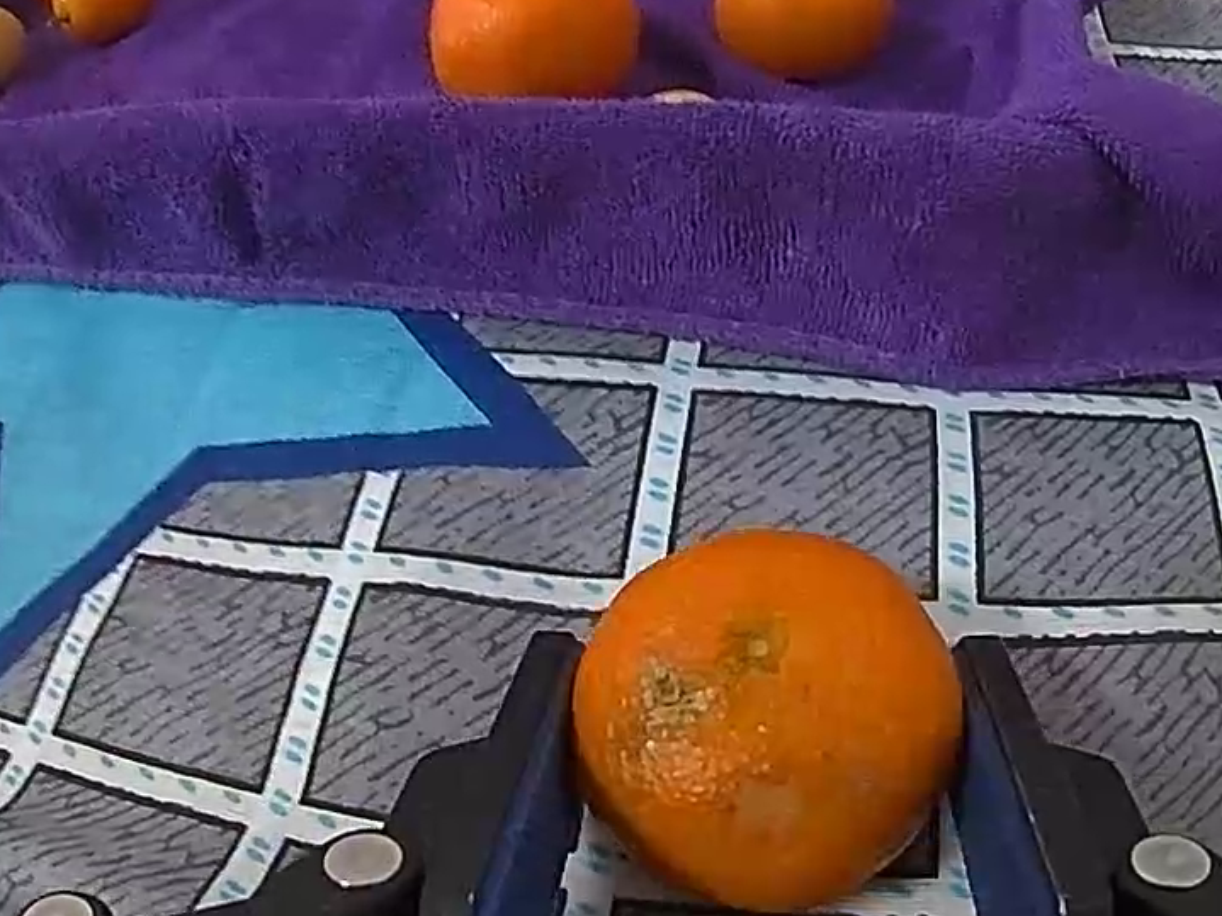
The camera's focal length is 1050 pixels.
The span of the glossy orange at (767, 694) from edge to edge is 3.8 centimetres.
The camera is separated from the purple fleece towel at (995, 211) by 14.8 centimetres.
